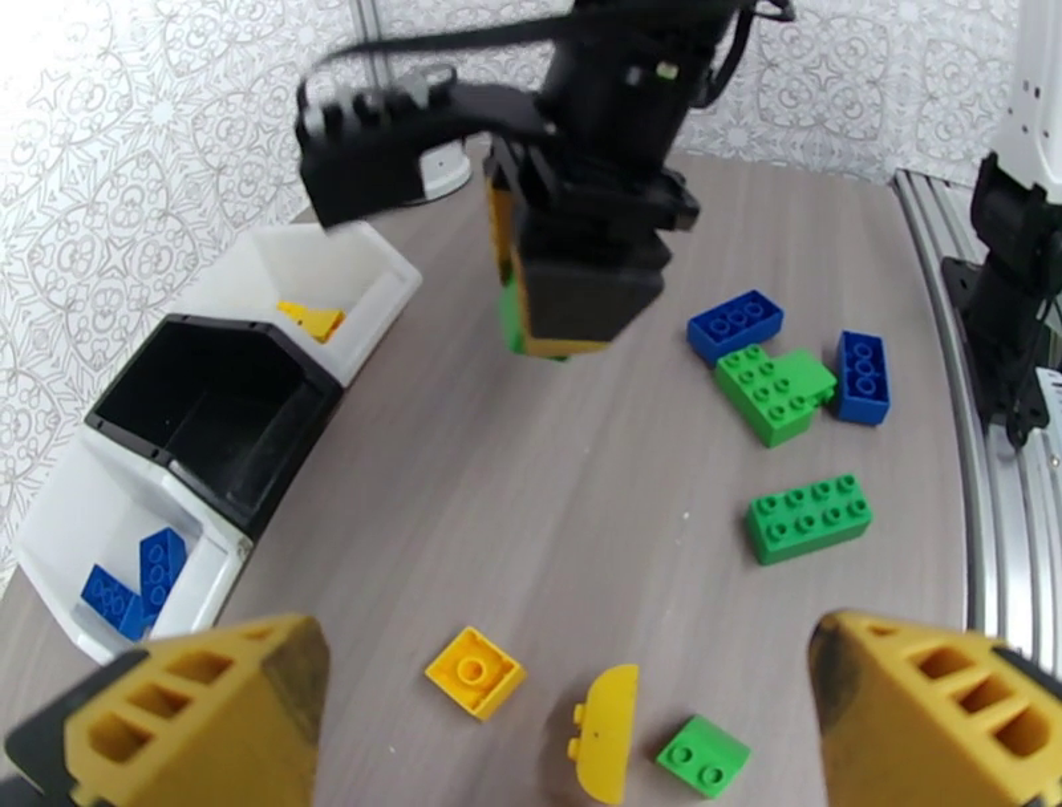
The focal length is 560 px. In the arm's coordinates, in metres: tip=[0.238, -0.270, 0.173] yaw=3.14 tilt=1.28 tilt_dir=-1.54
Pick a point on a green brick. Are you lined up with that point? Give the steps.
Green brick: pixel (794, 522)
Going straight down, the gripper lands at: (604, 748)
Gap right in the image ≈ 0.102 m
Gap up in the image ≈ 0.103 m
Image right, in the arm's axes = (cos(yaw), sin(yaw)) = (cos(3.14), sin(3.14)) = (-1.000, 0.002)
Image up, in the arm's axes = (-sin(yaw), cos(yaw)) = (-0.002, -1.000)
Move = gap right × image right + gap up × image up = 0.102 × (-1.000, 0.002) + 0.103 × (-0.002, -1.000) = (-0.102, -0.103) m
New position = tip + move = (0.238, -0.270) + (-0.102, -0.103) = (0.136, -0.373) m
Length of the move = √((-0.102)² + (-0.103)²) = 0.145 m
Lined up (within 0.02 m)? 0.145 ≥ 0.02, so no
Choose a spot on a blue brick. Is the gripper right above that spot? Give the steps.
Blue brick: pixel (746, 320)
Going straight down, the gripper lands at: (604, 748)
Gap right in the image ≈ 0.113 m
Gap up in the image ≈ 0.257 m
Image right, in the arm's axes = (cos(yaw), sin(yaw)) = (cos(3.14), sin(3.14)) = (-1.000, 0.002)
Image up, in the arm's axes = (-sin(yaw), cos(yaw)) = (-0.002, -1.000)
Move = gap right × image right + gap up × image up = 0.113 × (-1.000, 0.002) + 0.257 × (-0.002, -1.000) = (-0.114, -0.257) m
New position = tip + move = (0.238, -0.270) + (-0.114, -0.257) = (0.124, -0.527) m
Length of the move = √((-0.114)² + (-0.257)²) = 0.281 m
Lined up (within 0.02 m)? 0.281 ≥ 0.02, so no
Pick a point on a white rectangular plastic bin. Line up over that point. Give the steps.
White rectangular plastic bin: pixel (348, 267)
Going straight down, the gripper lands at: (604, 748)
Gap right in the image ≈ -0.188 m
Gap up in the image ≈ 0.346 m
Image right, in the arm's axes = (cos(yaw), sin(yaw)) = (cos(3.14), sin(3.14)) = (-1.000, 0.002)
Image up, in the arm's axes = (-sin(yaw), cos(yaw)) = (-0.002, -1.000)
Move = gap right × image right + gap up × image up = -0.188 × (-1.000, 0.002) + 0.346 × (-0.002, -1.000) = (0.187, -0.346) m
New position = tip + move = (0.238, -0.270) + (0.187, -0.346) = (0.425, -0.616) m
Length of the move = √(0.187² + (-0.346)²) = 0.393 m
Lined up already (within 0.02 m)? 0.393 ≥ 0.02, so no
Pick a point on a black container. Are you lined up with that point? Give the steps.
Black container: pixel (219, 398)
Going straight down, the gripper lands at: (604, 748)
Gap right in the image ≈ -0.302 m
Gap up in the image ≈ 0.248 m
Image right, in the arm's axes = (cos(yaw), sin(yaw)) = (cos(3.14), sin(3.14)) = (-1.000, 0.002)
Image up, in the arm's axes = (-sin(yaw), cos(yaw)) = (-0.002, -1.000)
Move = gap right × image right + gap up × image up = -0.302 × (-1.000, 0.002) + 0.248 × (-0.002, -1.000) = (0.302, -0.249) m
New position = tip + move = (0.238, -0.270) + (0.302, -0.249) = (0.540, -0.519) m
Length of the move = √(0.302² + (-0.249)²) = 0.391 m
Lined up (within 0.02 m)? 0.391 ≥ 0.02, so no
